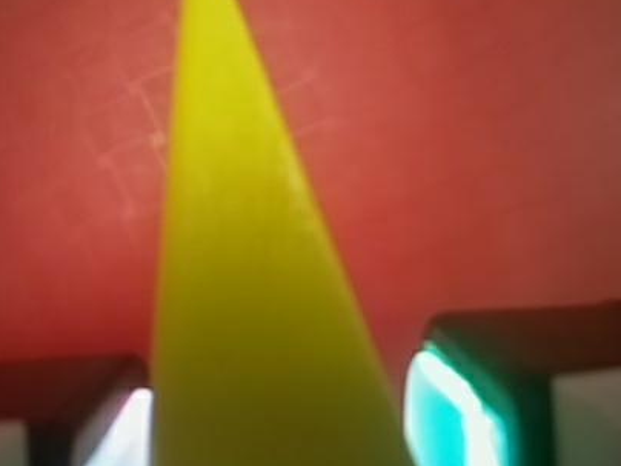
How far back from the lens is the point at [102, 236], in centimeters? 7.5
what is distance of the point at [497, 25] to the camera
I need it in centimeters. 9.0
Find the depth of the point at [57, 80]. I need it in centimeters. 8.0
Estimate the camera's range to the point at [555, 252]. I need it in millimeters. 92
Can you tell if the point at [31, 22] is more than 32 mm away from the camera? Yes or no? yes
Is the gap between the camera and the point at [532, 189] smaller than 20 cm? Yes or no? yes
